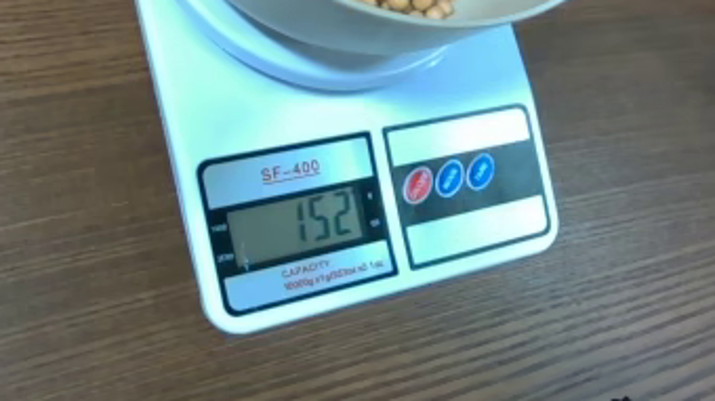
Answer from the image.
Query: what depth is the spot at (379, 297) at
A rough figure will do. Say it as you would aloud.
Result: two hundred sixty millimetres
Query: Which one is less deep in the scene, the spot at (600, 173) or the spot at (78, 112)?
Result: the spot at (78, 112)
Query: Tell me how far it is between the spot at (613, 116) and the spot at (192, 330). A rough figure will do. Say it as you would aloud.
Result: two hundred twenty-one millimetres
